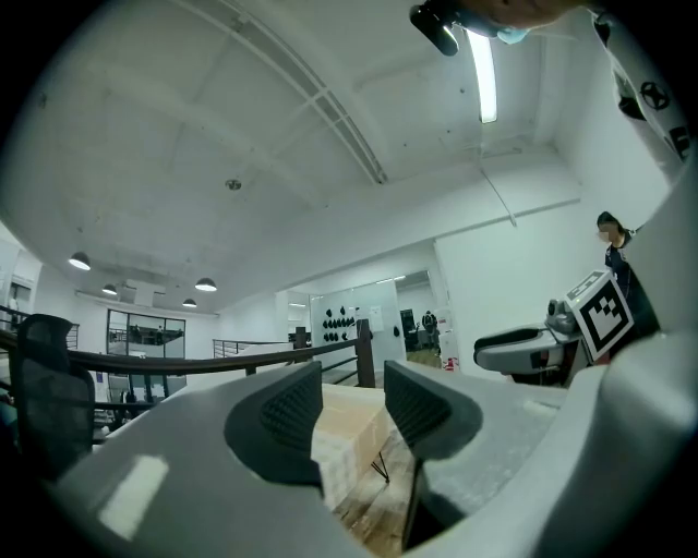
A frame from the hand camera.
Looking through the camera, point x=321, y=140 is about 186 cm away.
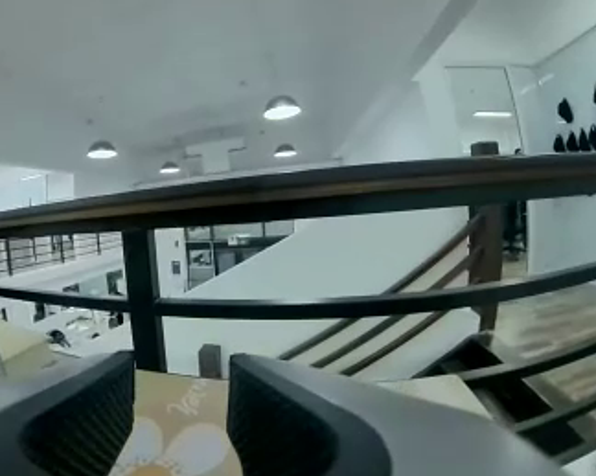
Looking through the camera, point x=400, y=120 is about 345 cm away.
